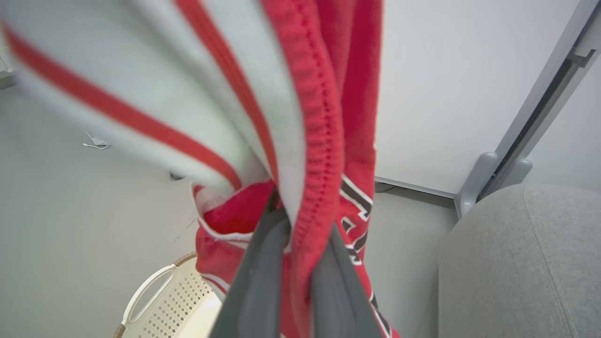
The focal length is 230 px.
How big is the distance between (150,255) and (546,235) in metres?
0.805

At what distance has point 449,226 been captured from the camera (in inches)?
27.00

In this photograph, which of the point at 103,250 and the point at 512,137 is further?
the point at 103,250

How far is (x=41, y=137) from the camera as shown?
110.6 centimetres

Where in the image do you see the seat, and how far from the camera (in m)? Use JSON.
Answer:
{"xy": [521, 258], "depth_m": 0.267}

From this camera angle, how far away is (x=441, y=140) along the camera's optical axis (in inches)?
23.67

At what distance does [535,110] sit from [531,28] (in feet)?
0.590

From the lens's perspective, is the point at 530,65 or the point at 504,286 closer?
the point at 504,286

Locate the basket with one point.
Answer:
[154, 286]

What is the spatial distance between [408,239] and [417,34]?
52.4 centimetres

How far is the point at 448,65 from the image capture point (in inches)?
19.55

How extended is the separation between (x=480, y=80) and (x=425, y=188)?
33.8 cm

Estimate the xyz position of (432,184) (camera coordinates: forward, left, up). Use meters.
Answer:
(0.691, -0.407, -0.052)

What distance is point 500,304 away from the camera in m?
0.257

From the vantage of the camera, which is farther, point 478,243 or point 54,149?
point 54,149

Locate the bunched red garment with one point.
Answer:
(323, 117)

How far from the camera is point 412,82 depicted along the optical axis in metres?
0.546

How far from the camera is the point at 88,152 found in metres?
0.987

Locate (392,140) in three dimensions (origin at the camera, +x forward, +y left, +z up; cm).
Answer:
(65.1, -26.7, 7.8)

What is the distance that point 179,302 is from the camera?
0.456m
